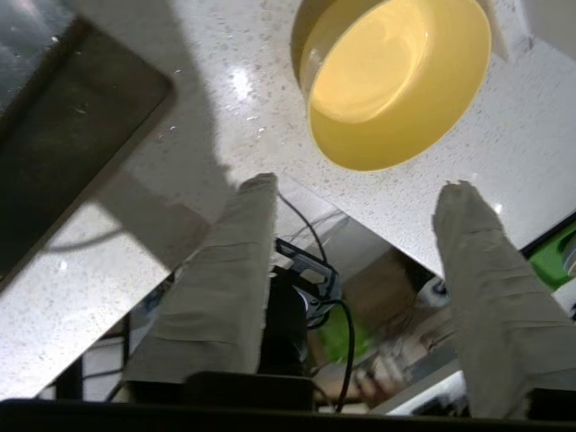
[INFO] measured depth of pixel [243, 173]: 30 cm
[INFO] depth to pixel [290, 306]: 44 cm
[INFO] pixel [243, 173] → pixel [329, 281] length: 22 cm
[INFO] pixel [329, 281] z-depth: 48 cm
